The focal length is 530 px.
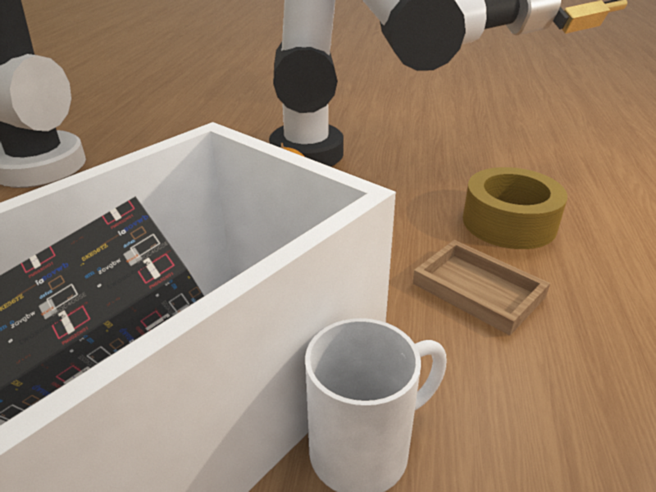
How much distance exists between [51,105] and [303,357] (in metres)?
0.569

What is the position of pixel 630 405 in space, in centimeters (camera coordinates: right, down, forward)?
(24.5, 12.9, 42.8)

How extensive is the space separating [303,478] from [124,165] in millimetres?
271

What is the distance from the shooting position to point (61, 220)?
1.271 ft

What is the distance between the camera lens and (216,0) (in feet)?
5.931

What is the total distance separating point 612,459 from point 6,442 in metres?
0.389

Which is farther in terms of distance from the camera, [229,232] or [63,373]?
[229,232]

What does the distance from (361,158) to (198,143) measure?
38.2 centimetres

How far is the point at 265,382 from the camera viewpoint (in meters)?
0.334

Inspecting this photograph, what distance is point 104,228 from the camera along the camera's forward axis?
0.313 metres

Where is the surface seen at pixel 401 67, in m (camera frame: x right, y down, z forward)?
(0.163, -0.396, 1.172)

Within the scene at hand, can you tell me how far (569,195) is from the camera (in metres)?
0.705

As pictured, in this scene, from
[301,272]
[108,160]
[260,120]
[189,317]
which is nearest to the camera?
[189,317]

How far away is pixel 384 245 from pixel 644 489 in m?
0.249

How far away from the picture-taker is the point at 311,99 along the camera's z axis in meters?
0.711

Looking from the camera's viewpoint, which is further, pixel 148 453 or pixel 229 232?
pixel 229 232

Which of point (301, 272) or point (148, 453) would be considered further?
point (301, 272)

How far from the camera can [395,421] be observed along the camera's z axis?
327mm

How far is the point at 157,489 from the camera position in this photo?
0.953 feet

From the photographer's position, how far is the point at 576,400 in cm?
43.2

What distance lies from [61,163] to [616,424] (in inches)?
28.60

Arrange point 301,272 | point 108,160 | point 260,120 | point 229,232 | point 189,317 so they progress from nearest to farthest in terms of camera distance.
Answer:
point 189,317 → point 301,272 → point 229,232 → point 108,160 → point 260,120

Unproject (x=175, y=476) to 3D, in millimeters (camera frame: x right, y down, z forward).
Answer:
(-86, 130, 298)
